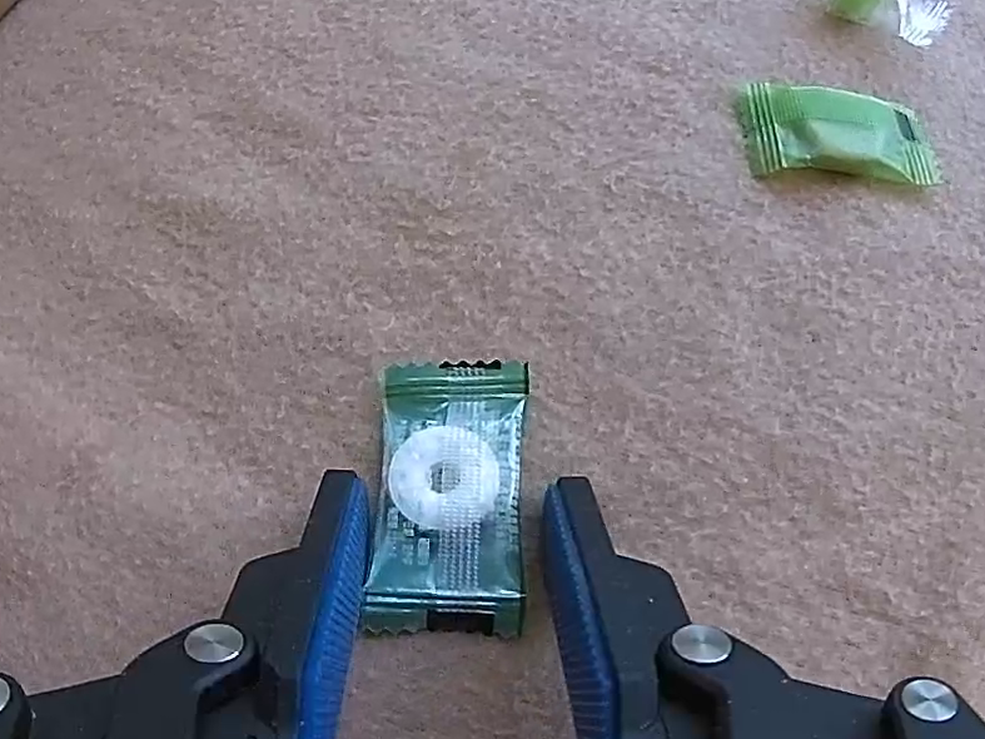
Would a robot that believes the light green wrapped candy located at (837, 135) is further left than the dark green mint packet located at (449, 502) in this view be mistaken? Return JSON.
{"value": "yes"}
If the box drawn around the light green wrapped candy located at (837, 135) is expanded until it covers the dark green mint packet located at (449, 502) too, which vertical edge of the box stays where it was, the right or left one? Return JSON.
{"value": "right"}
